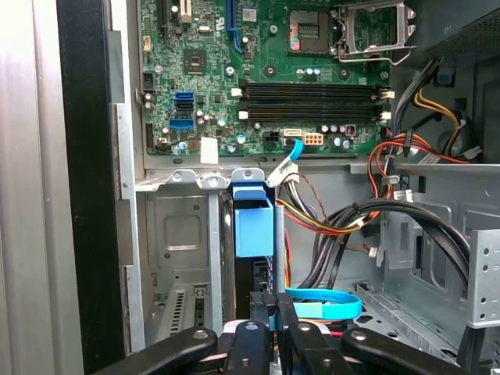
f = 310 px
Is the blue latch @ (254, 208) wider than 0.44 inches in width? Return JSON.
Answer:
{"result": true}
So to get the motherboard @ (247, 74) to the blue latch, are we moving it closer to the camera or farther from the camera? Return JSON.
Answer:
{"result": "closer"}
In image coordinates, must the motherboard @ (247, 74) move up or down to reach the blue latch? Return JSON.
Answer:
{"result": "down"}
